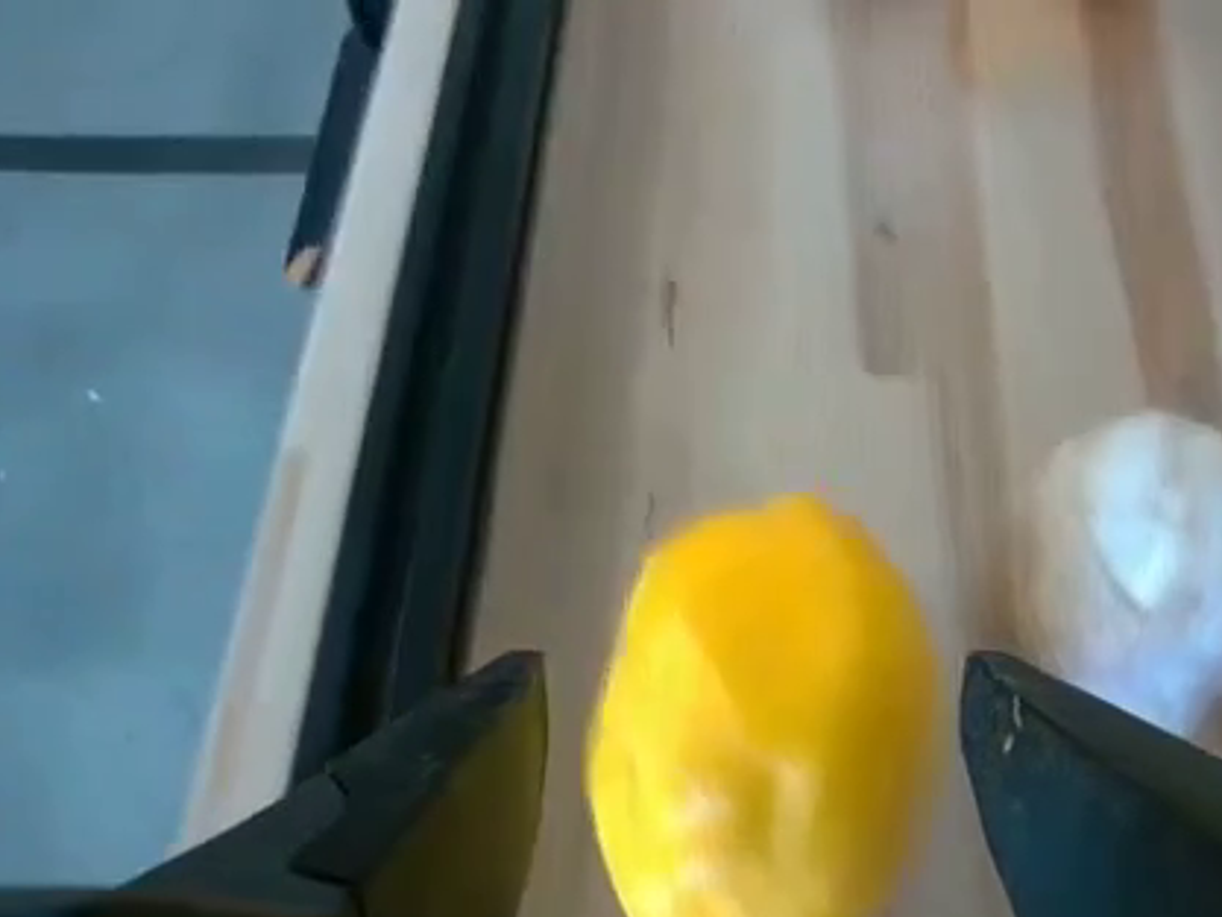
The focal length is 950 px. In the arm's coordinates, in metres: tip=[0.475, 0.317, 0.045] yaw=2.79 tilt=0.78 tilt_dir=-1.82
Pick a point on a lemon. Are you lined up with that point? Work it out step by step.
Lemon: pixel (763, 736)
Going straight down, the gripper lands at: (769, 713)
Error right in the image ≈ -0.001 m
Error up in the image ≈ -0.004 m
Image right, in the arm's axes = (cos(yaw), sin(yaw)) = (cos(2.79), sin(2.79)) = (-0.939, 0.344)
Image up, in the arm's axes = (-sin(yaw), cos(yaw)) = (-0.344, -0.939)
Move = error right * image right + error up * image up = -0.001 * (-0.939, 0.344) + (-0.004) * (-0.344, -0.939) = (0.002, 0.003) m
Target = tip + move = (0.475, 0.317) + (0.002, 0.003) = (0.477, 0.320) m
Length of the move = sqrt(0.002^2 + 0.003^2) = 0.004 m
Lined up (within 0.02 m)? 0.004 < 0.02, so yes
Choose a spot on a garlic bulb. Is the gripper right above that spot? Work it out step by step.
Garlic bulb: pixel (1173, 558)
Going straight down, the gripper lands at: (769, 713)
Error right in the image ≈ 0.057 m
Error up in the image ≈ 0.023 m
Image right, in the arm's axes = (cos(yaw), sin(yaw)) = (cos(2.79), sin(2.79)) = (-0.939, 0.344)
Image up, in the arm's axes = (-sin(yaw), cos(yaw)) = (-0.344, -0.939)
Move = error right * image right + error up * image up = 0.057 * (-0.939, 0.344) + 0.023 * (-0.344, -0.939) = (-0.061, -0.002) m
Target = tip + move = (0.475, 0.317) + (-0.061, -0.002) = (0.414, 0.315) m
Length of the move = sqrt((-0.061)^2 + (-0.002)^2) = 0.061 m
Lined up (within 0.02 m)? 0.061 >= 0.02, so no
